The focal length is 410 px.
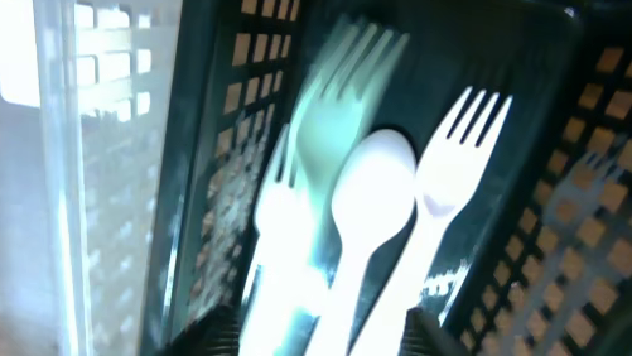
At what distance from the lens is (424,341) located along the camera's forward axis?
80 mm

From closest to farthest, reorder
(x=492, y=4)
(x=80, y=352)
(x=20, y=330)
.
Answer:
(x=80, y=352), (x=492, y=4), (x=20, y=330)

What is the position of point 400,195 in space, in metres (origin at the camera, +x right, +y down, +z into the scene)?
(0.035, 0.007, 0.170)

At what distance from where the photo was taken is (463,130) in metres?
0.161

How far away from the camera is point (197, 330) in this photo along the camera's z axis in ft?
0.270

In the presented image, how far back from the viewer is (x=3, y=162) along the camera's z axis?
0.637ft

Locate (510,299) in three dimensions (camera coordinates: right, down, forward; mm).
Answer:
(74, 47, 154)

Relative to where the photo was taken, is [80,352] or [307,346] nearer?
[80,352]

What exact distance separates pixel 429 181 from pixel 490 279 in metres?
0.049

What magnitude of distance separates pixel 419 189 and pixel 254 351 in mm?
117

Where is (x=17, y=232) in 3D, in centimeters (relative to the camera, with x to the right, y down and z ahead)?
(-15.3, 2.8, 20.7)

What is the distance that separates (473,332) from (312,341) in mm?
75

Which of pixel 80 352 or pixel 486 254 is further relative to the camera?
pixel 486 254

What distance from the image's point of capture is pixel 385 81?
0.529 feet

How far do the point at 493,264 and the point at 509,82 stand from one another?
2.91 inches

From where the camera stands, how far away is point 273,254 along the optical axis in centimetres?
18.6

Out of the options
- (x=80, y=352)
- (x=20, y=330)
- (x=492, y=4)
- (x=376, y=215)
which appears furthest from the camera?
(x=20, y=330)

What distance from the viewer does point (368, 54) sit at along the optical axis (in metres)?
0.158

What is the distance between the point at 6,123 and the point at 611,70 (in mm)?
245

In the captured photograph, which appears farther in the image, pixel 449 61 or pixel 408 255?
pixel 408 255

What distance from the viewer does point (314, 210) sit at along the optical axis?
17.5cm

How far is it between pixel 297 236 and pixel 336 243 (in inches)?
0.69

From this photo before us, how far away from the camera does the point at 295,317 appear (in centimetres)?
19.8
